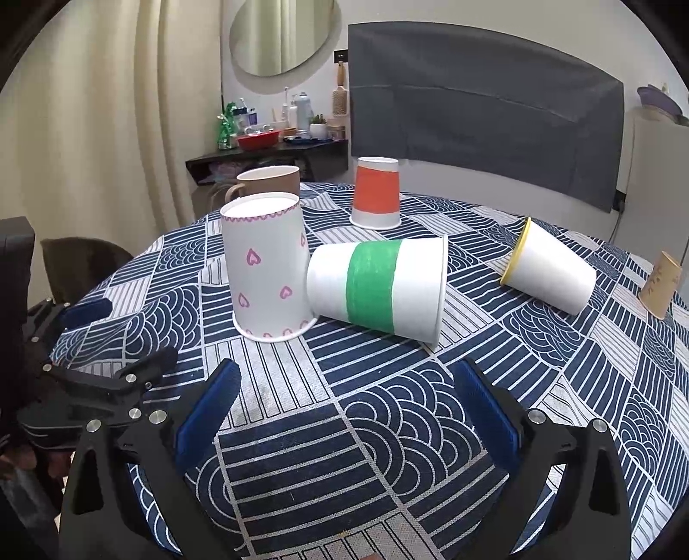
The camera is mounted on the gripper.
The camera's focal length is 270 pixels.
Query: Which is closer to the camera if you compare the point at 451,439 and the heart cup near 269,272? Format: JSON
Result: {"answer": "point at 451,439"}
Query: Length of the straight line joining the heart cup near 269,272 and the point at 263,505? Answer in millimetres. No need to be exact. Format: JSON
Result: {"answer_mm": 132}
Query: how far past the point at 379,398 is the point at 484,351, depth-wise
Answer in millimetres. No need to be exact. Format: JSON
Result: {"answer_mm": 25}
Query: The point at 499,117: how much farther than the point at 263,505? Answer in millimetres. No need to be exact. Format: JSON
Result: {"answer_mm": 589}
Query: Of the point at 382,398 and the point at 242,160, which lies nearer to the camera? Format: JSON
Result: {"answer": "point at 382,398"}
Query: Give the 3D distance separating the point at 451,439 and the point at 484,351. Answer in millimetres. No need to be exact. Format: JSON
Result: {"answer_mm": 76}
